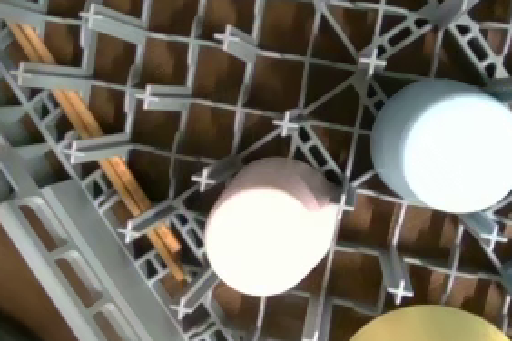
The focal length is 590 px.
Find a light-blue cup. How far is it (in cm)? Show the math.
Position in the image: (449, 140)
Opposite edges: (430, 205), (468, 85)
Size in pixels = √((468 − 430)² + (205 − 85)²) = 126 px
Real size ≈ 5.9 cm
Distance = focal length × real size / size in pixels = 590 × 5.9 / 126 = 27.6 cm
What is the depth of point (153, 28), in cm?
40.0
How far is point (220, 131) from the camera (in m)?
0.399
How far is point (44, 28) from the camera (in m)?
0.414
